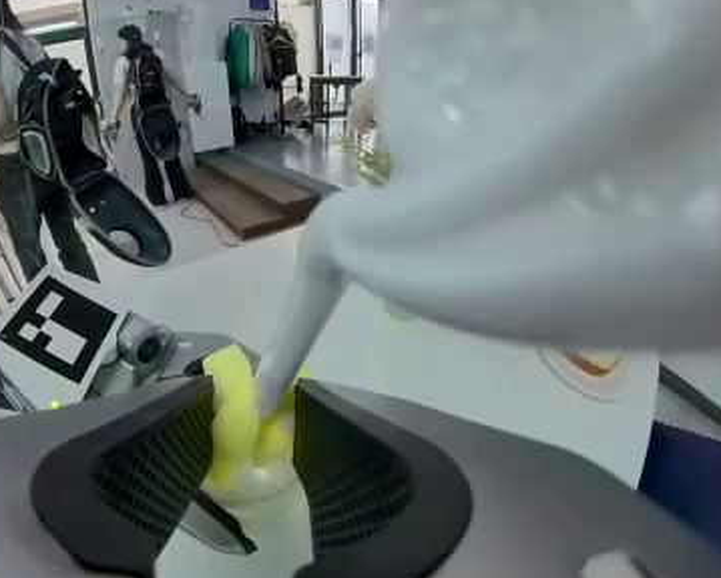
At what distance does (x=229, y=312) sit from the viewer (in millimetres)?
370

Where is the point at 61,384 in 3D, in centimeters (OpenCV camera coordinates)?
(-14.1, 5.6, 10.1)

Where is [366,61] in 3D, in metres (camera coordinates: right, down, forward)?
(0.333, -3.811, 4.364)

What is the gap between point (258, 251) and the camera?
488mm

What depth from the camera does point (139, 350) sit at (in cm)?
14.6

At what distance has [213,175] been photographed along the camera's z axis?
8.534 feet

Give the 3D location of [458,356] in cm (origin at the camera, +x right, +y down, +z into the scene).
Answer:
(11.5, 7.8, 36.3)

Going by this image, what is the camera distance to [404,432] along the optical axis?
8.1 centimetres

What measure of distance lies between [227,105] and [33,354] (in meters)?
3.58

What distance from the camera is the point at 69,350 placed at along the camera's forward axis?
111 millimetres

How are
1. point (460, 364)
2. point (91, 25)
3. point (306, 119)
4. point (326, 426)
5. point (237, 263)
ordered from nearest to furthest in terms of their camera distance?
point (326, 426) < point (460, 364) < point (237, 263) < point (91, 25) < point (306, 119)

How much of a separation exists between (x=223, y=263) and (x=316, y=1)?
16.345 ft

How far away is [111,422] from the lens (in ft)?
0.19

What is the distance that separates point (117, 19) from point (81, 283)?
344.2 cm

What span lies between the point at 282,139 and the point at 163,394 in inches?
148.55

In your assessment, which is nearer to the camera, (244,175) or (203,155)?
(244,175)

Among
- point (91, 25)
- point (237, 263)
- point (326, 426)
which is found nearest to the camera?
point (326, 426)

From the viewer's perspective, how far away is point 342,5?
3583 millimetres

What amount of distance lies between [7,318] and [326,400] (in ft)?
0.55

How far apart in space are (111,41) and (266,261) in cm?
322.6

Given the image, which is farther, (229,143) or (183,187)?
(229,143)

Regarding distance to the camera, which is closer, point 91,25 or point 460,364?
point 460,364

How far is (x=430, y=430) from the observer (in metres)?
0.08
